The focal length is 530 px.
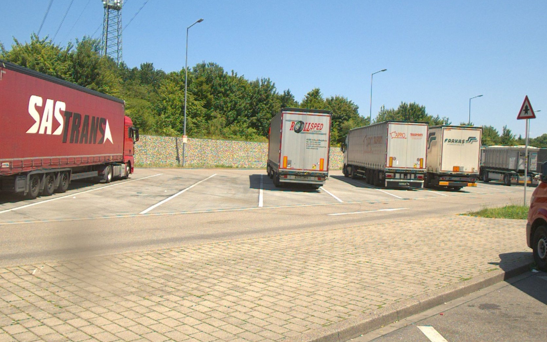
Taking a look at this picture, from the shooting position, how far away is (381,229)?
38.1ft

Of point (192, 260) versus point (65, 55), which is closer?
point (192, 260)

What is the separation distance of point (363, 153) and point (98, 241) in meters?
31.3

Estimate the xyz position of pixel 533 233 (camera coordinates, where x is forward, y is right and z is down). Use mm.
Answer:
(8662, 4252, 978)

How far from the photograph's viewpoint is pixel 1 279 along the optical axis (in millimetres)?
5986

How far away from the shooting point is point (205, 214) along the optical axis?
15476 mm

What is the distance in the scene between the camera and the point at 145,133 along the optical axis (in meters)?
48.3

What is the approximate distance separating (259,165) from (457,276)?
48.7m

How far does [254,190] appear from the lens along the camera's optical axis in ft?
86.1

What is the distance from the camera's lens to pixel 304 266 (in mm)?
7293

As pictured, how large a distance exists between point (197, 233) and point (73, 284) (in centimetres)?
531

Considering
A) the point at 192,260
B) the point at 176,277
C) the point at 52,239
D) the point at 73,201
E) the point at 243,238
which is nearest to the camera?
the point at 176,277

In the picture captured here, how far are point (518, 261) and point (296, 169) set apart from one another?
1859cm

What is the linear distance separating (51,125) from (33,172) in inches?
79.6

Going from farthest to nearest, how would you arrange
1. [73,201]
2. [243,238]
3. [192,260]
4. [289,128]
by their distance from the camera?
[289,128] → [73,201] → [243,238] → [192,260]

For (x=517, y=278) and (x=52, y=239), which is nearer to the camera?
(x=517, y=278)

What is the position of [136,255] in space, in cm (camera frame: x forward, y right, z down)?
(759, -197, 116)

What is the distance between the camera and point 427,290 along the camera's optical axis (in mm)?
6259

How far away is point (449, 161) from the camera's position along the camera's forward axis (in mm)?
33156

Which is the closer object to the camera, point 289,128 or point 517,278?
point 517,278

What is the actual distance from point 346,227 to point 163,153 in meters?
37.5

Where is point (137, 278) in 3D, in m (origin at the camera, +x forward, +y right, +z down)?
(6.35, -1.64, 1.23)

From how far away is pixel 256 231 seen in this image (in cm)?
1164
